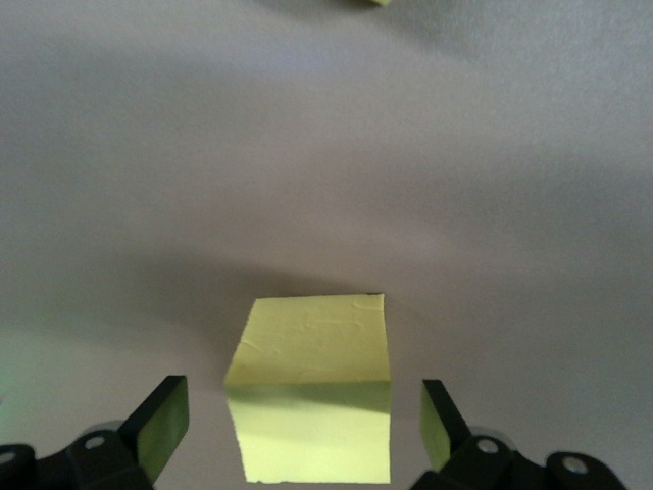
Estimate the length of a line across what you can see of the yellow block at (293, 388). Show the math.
Real size ≈ 5.9 cm
Edge pixels: (225, 388), (389, 388)
Size in the image = 389 - 225 = 164 px
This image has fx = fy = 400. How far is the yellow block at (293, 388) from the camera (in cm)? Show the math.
Distance from the camera = focal length * real size / size in the image = 400 * 5.9 / 164 = 14.4 cm
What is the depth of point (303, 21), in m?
0.146
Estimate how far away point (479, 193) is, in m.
0.171
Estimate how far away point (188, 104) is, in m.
0.161
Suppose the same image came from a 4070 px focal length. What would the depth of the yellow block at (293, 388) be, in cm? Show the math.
Distance from the camera = focal length * real size / size in the image = 4070 * 5.9 / 164 = 146.4 cm
